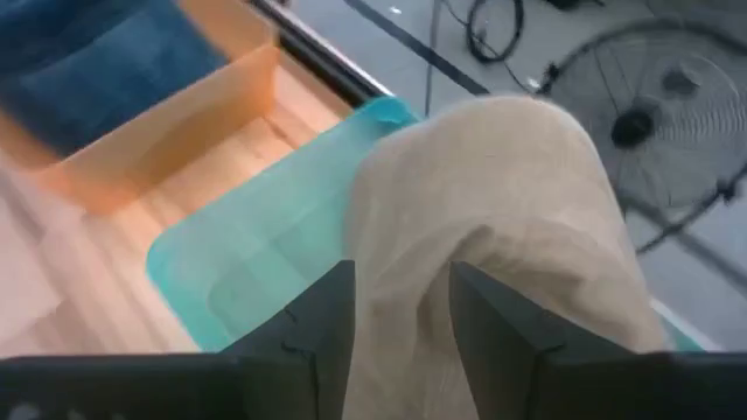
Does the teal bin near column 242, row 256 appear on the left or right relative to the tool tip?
Left

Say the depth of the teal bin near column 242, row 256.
262mm

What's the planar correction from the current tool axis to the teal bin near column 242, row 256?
Left by 101mm and down by 65mm

